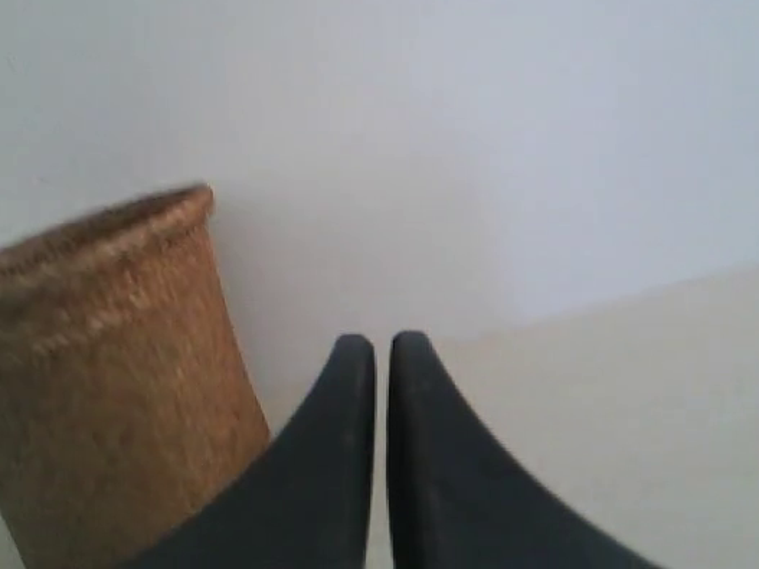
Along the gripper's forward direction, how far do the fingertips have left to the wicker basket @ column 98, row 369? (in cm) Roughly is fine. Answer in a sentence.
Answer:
The axial distance from the jaws to the wicker basket @ column 98, row 369 is 31 cm.
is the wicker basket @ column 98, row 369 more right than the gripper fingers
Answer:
No.
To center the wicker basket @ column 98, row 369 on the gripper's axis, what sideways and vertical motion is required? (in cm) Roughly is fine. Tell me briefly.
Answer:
Shift 19 cm left and 21 cm down.
